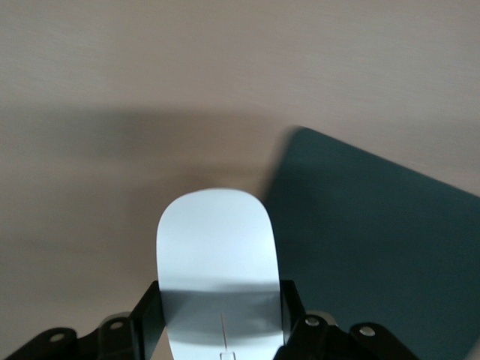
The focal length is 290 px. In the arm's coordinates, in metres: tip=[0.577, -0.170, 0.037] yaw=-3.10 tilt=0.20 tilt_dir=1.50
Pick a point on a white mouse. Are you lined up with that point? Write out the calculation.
White mouse: at (218, 248)
Spot straight below the gripper: (224, 293)
Offset right in the image ≈ 0.000 m
Offset up in the image ≈ 0.035 m
Image right, in the arm's axes = (cos(yaw), sin(yaw)) = (cos(-3.10), sin(-3.10)) = (-0.999, -0.042)
Image up, in the arm's axes = (-sin(yaw), cos(yaw)) = (0.042, -0.999)
Move = offset right × image right + offset up × image up = 0.000 × (-0.999, -0.042) + 0.035 × (0.042, -0.999) = (0.001, -0.035) m
Goal = tip + move = (0.577, -0.170) + (0.001, -0.035) = (0.578, -0.205) m
Distance to move = √(0.001² + (-0.035)²) = 0.035 m
Lined up (within 0.02 m)? 0.035 ≥ 0.02, so no
